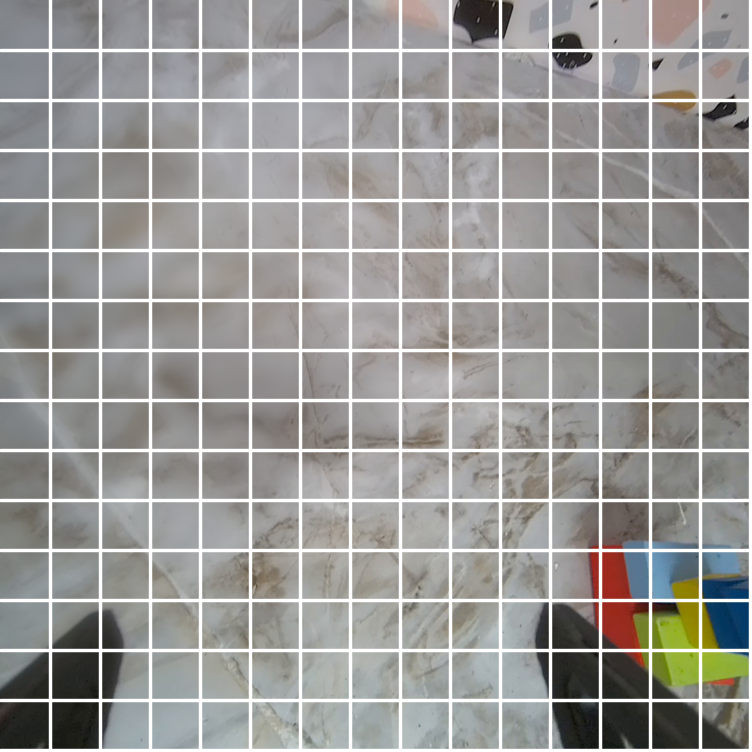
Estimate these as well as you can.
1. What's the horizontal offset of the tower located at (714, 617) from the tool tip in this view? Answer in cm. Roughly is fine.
Roughly 19 centimeters to the right for the tower located at (714, 617).
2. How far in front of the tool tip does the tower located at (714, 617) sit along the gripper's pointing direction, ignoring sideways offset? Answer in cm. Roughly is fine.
7 centimeters in the pointing direction.
